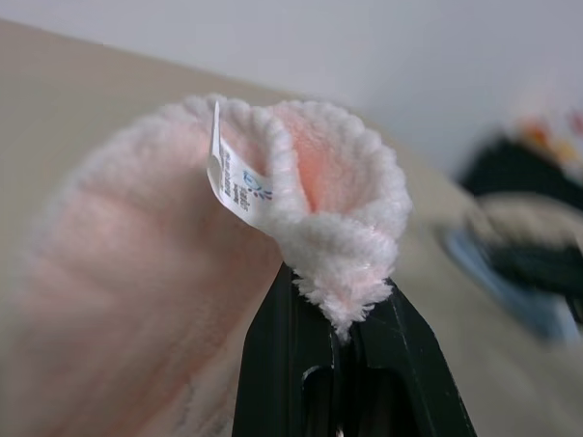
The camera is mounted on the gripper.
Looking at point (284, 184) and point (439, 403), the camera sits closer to point (439, 403).
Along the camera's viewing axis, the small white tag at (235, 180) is ten centimetres out.
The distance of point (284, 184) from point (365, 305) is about four centimetres.
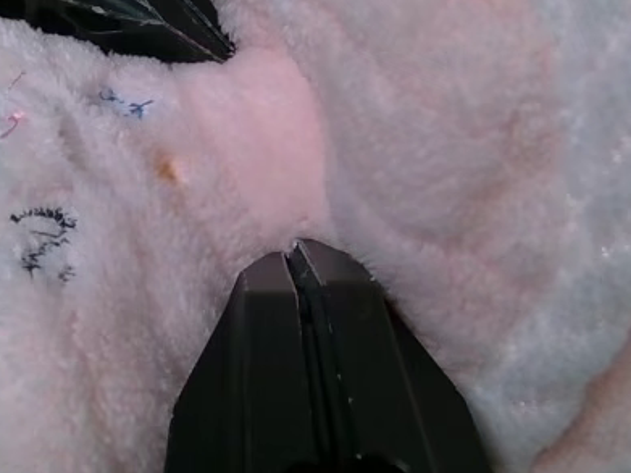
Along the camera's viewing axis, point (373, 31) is nine centimetres out.
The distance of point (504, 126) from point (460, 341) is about two centimetres.
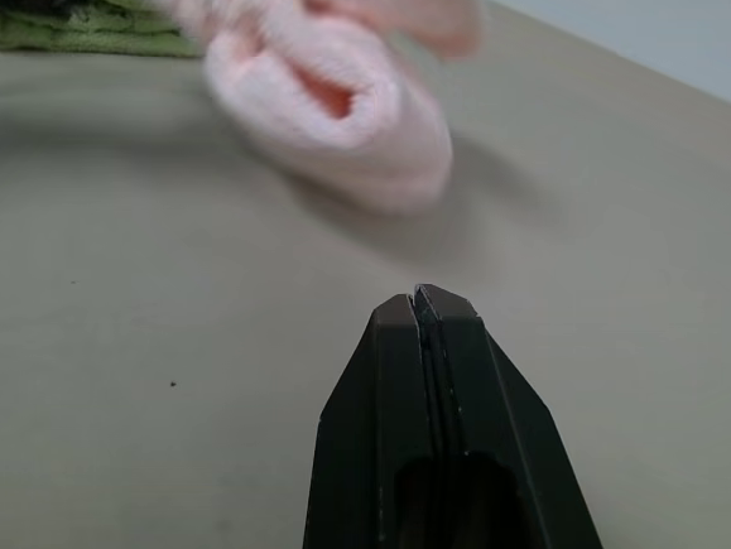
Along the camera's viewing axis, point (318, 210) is twenty-six centimetres out.
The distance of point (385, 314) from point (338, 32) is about fifteen centimetres.
